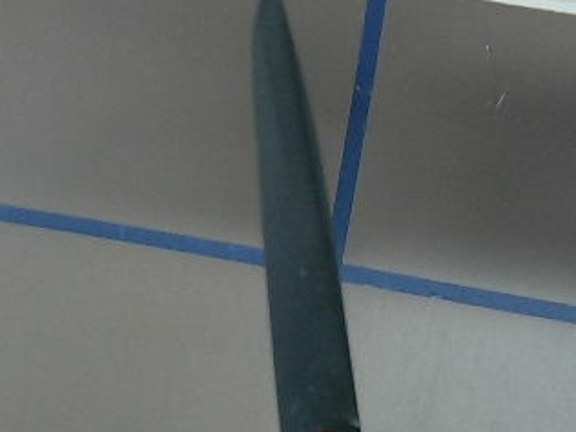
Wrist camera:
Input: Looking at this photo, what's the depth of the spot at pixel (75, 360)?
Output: 49.3 centimetres
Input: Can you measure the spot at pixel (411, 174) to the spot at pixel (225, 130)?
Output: 10.5 centimetres
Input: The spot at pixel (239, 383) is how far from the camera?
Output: 48.5 centimetres
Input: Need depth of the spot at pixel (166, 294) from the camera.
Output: 48.3 centimetres
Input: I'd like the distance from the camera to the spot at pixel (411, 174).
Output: 46.2 centimetres
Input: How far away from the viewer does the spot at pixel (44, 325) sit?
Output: 49.2 centimetres
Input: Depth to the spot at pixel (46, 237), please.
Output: 48.5 centimetres
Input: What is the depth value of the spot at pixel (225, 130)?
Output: 46.9 centimetres
